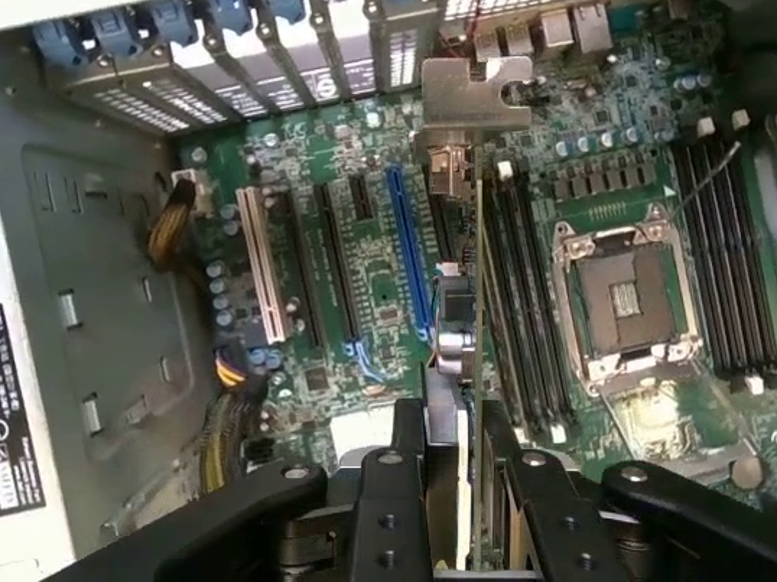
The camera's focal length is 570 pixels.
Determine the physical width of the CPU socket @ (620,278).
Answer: 7.6 centimetres.
